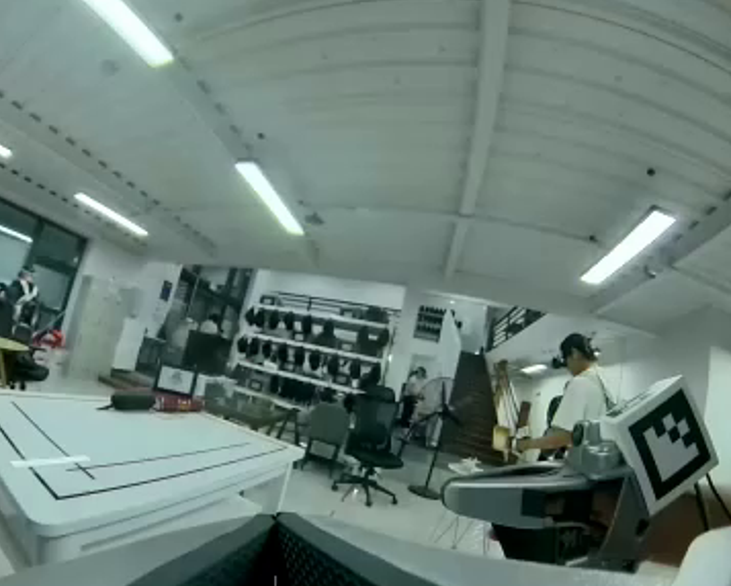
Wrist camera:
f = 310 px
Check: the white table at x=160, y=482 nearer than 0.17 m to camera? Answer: no
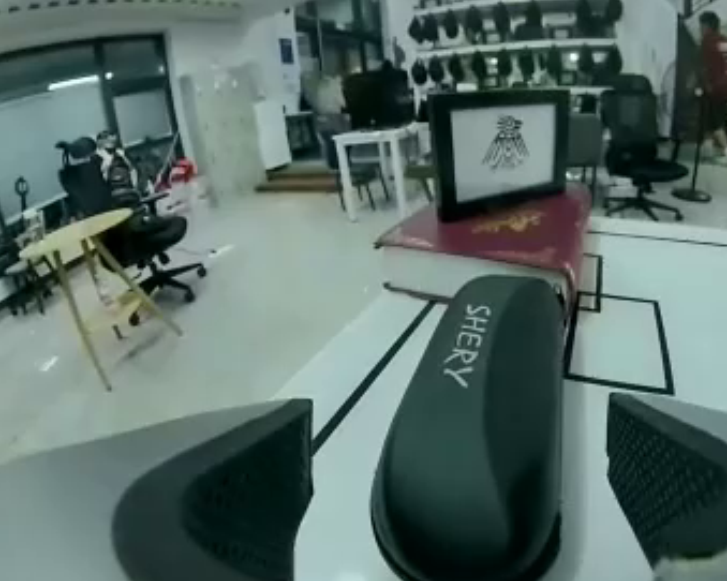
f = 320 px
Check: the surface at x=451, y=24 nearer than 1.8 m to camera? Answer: no
